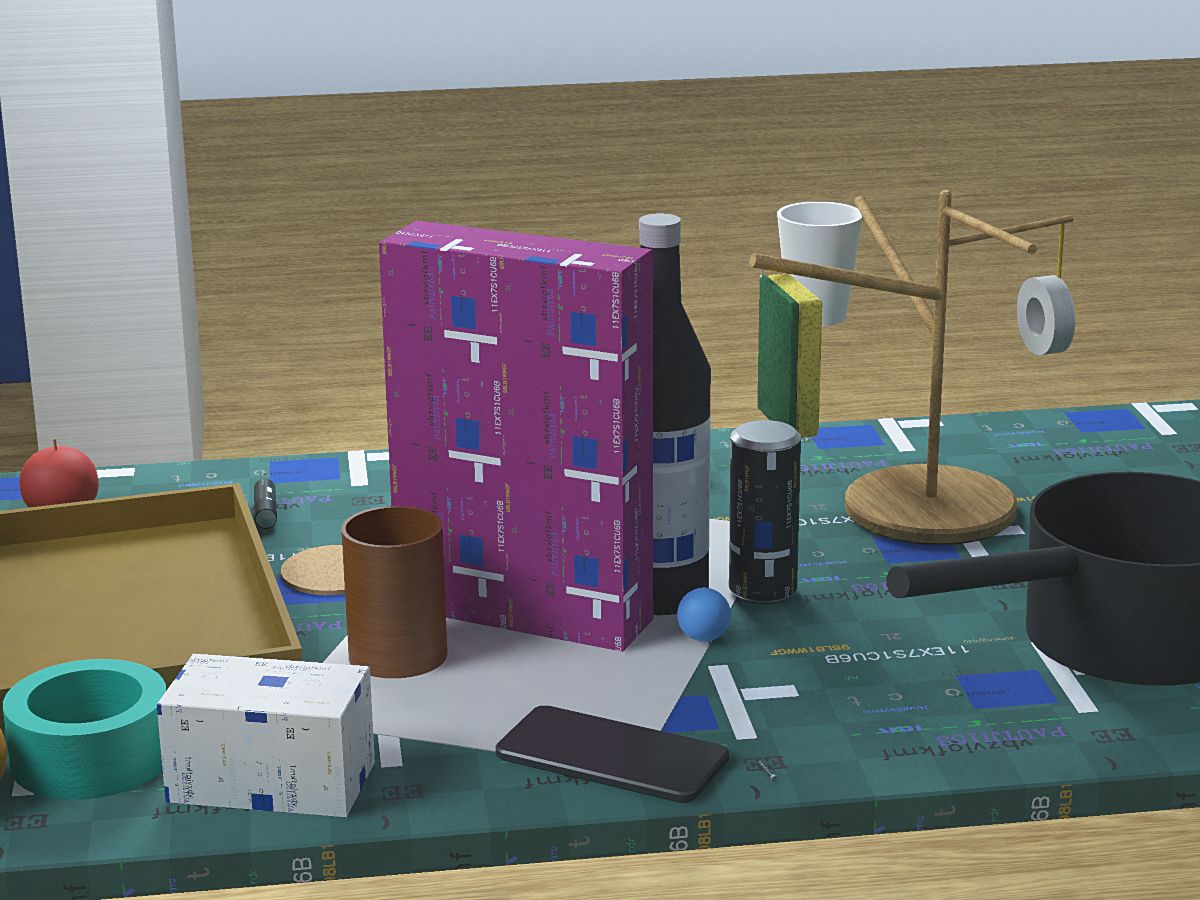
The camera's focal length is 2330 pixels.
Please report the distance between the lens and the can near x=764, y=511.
1.75 metres or so.

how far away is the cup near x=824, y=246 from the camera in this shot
Close to 1.99 metres.

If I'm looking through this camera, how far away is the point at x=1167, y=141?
I'd estimate 5.61 metres.

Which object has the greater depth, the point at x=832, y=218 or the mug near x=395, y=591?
The point at x=832, y=218, by depth.

